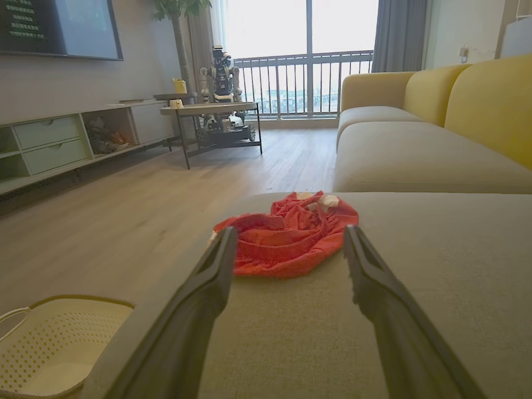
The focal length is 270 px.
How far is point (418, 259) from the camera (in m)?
0.334
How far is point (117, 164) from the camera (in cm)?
246.8
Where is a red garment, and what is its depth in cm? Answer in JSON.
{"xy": [289, 239], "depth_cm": 34.7}
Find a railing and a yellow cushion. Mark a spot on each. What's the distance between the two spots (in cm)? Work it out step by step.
Railing: pixel (277, 78), depth ≈ 406.8 cm
Yellow cushion: pixel (429, 85), depth ≈ 190.6 cm
Offset in the image plane ≈ 161.6 cm
Depth offset = 406.8 − 190.6 = 216.2 cm
Distance = √(offset in the image plane² + depth offset²) = √(161.6² + 216.2²) = 269.9 cm
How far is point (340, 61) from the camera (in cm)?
382.1
